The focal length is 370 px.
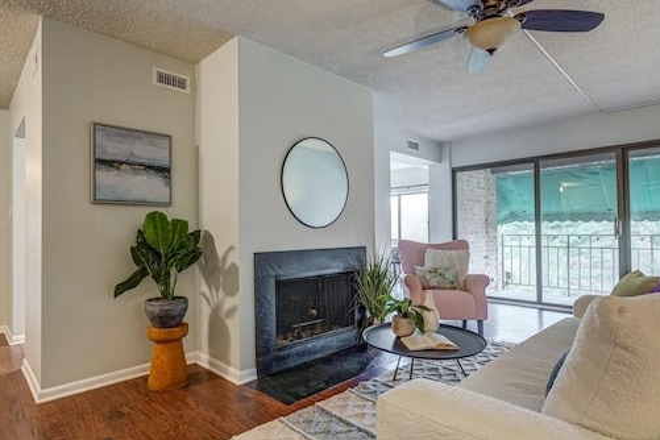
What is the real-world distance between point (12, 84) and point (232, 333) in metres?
3.16

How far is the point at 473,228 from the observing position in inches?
236

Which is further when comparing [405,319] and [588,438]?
[405,319]

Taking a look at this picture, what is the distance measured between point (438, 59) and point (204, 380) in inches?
125

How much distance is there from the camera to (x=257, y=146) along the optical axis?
279 cm

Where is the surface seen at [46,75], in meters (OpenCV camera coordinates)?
(-1.86, -0.94, 2.39)

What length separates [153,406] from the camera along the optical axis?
7.11 ft

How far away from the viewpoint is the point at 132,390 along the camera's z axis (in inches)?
94.3

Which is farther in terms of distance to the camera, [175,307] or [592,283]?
[592,283]

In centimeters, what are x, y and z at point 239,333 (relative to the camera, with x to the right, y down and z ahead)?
(-66, 83, 261)

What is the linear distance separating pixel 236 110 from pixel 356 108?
1.38 m

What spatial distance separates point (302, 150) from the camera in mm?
3114

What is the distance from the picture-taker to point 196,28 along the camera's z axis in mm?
2618

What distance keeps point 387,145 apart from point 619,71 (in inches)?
96.0

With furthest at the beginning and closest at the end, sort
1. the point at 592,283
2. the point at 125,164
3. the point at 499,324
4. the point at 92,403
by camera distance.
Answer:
1. the point at 592,283
2. the point at 499,324
3. the point at 125,164
4. the point at 92,403

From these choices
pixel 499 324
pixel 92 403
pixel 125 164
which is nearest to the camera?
pixel 92 403

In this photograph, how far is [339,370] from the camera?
2783mm

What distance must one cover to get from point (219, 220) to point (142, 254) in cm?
60

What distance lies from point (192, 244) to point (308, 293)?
1.08 m

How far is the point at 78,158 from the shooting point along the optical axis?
8.19ft

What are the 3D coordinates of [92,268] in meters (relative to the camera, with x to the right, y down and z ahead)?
(-1.68, 0.34, 2.51)

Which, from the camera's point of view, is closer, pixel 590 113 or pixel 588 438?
pixel 588 438

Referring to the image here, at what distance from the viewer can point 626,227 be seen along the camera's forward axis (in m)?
4.67
